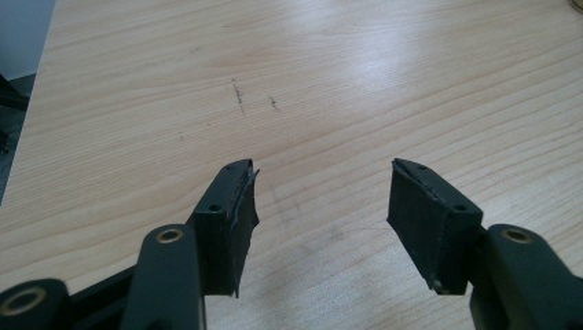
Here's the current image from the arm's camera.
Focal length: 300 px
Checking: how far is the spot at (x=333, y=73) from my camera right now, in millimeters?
216 mm.

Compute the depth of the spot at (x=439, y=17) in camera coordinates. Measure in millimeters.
248 mm.

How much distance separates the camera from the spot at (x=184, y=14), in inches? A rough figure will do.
11 in.

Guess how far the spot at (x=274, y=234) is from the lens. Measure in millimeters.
146 mm.

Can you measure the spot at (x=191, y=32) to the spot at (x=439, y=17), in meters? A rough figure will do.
0.22 m.

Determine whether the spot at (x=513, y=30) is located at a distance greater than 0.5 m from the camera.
No.

